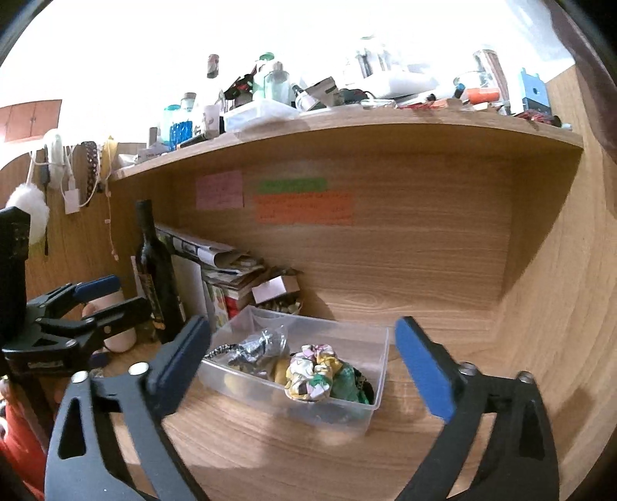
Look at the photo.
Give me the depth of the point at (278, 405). approximately 25.7 cm
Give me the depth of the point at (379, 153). approximately 36.9 cm
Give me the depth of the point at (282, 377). approximately 27.5 cm
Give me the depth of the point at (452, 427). approximately 4.3 cm
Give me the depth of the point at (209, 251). approximately 41.1 cm
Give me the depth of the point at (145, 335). approximately 43.2 cm
